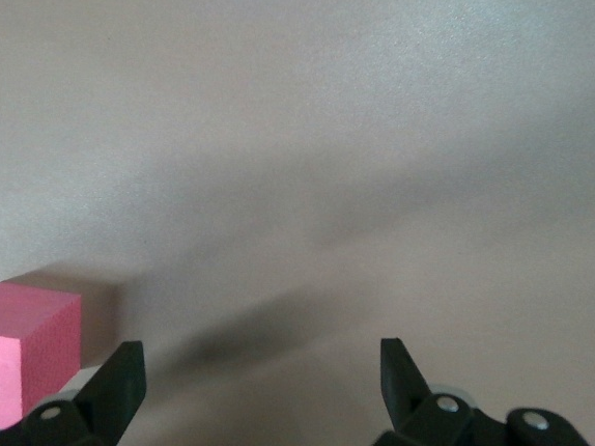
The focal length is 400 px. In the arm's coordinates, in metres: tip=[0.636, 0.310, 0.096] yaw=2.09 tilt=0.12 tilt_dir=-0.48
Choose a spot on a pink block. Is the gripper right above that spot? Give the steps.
Pink block: at (17, 331)
Spot straight below the gripper: (287, 264)
Gap right in the image ≈ -0.149 m
Gap up in the image ≈ -0.024 m
Image right, in the arm's axes = (cos(yaw), sin(yaw)) = (cos(2.09), sin(2.09)) = (-0.496, 0.868)
Image up, in the arm's axes = (-sin(yaw), cos(yaw)) = (-0.868, -0.496)
Move = gap right × image right + gap up × image up = -0.149 × (-0.496, 0.868) + (-0.024) × (-0.868, -0.496) = (0.095, -0.117) m
Goal = tip + move = (0.636, 0.310) + (0.095, -0.117) = (0.731, 0.193) m
Length of the move = √(0.095² + (-0.117)²) = 0.151 m
Lined up (within 0.02 m)? 0.151 ≥ 0.02, so no
